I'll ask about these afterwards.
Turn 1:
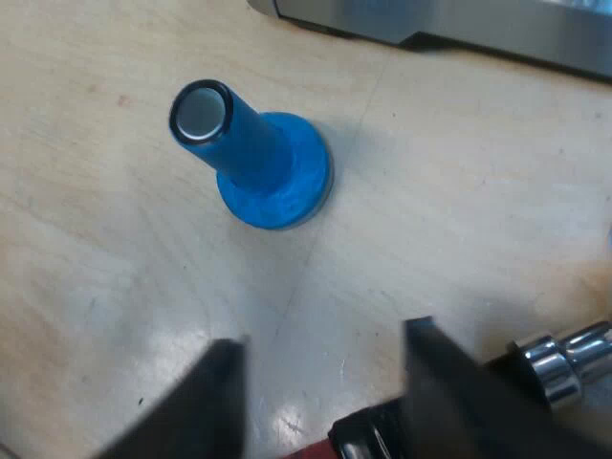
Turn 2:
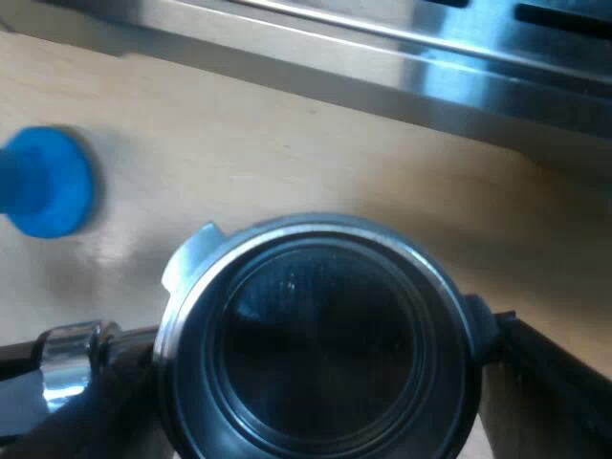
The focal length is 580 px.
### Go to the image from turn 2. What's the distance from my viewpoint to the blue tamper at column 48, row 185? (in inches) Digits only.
9.8

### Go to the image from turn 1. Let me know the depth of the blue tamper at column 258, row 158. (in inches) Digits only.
8.2

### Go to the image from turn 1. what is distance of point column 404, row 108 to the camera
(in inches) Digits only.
9.5

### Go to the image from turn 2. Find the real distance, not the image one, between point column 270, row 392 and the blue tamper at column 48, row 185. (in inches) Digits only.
6.9

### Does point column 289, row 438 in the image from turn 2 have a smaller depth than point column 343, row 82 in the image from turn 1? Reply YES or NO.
YES

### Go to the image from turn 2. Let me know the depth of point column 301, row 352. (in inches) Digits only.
4.7

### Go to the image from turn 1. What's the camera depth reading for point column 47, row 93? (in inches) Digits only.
12.2

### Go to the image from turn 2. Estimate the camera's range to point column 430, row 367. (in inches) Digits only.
4.6

